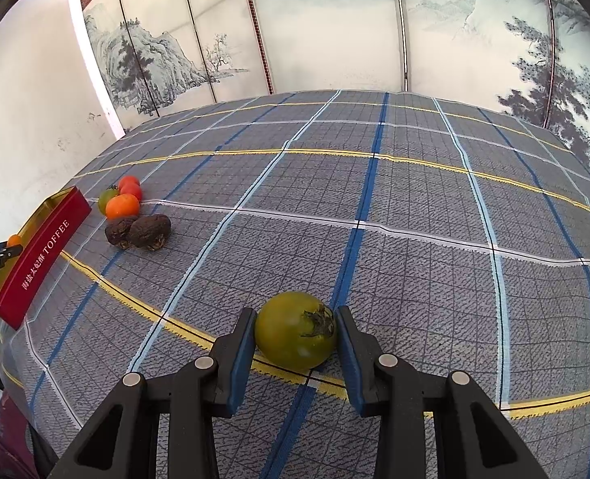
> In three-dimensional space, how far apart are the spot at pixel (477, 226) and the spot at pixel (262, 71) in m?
0.966
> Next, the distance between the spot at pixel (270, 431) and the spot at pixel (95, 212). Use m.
0.378
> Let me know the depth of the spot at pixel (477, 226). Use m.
0.154
